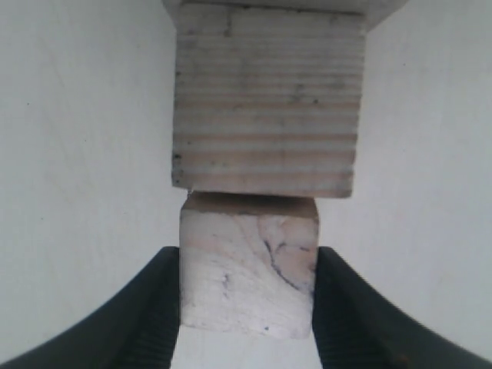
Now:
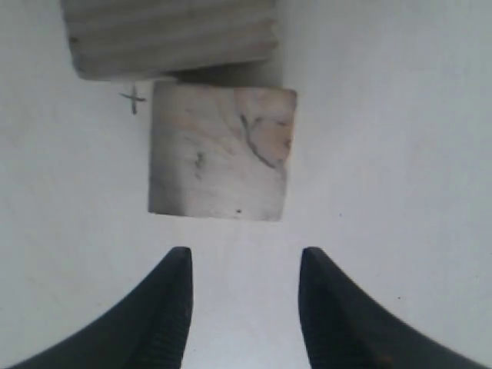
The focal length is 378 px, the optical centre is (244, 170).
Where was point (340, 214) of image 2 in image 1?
hidden
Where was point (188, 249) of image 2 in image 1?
on the gripper
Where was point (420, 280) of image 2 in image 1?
out of view
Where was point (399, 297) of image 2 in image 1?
out of view
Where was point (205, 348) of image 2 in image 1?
out of view
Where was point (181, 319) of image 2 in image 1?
on the gripper
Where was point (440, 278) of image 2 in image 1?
out of view
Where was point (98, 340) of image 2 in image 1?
on the gripper
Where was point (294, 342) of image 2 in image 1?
out of view
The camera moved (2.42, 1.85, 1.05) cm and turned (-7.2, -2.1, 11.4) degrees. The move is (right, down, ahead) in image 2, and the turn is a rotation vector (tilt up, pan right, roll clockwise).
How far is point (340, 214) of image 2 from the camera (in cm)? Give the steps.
Match in image 1: hidden, so can't triangulate
Estimated depth ≈ 15.3 cm
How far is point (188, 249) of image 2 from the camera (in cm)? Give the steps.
Match in image 1: it moves with the camera, so can't triangulate
Estimated depth ≈ 11.2 cm
